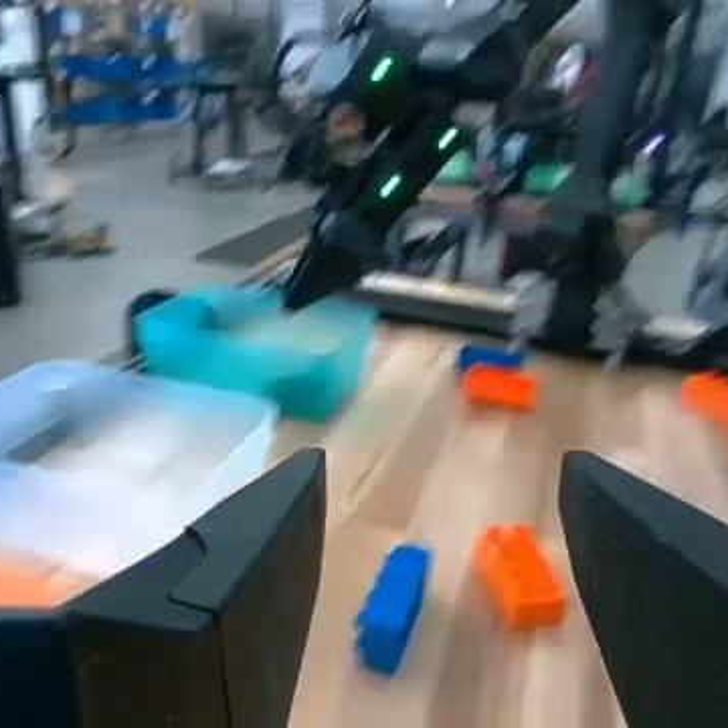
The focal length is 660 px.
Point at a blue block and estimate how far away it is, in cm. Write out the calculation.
Location: (387, 615)
Edges: (368, 669), (412, 547)
Size in pixels = sqrt((412 - 368)^2 + (669 - 547)^2) = 130 px
Real size: about 6.8 cm
Depth = focal length * real size / size in pixels = 660 * 6.8 / 130 = 34.5 cm
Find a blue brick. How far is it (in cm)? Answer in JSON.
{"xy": [478, 354], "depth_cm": 67.6}
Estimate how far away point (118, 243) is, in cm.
388.8
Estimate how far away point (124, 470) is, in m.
0.469
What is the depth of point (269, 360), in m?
0.540
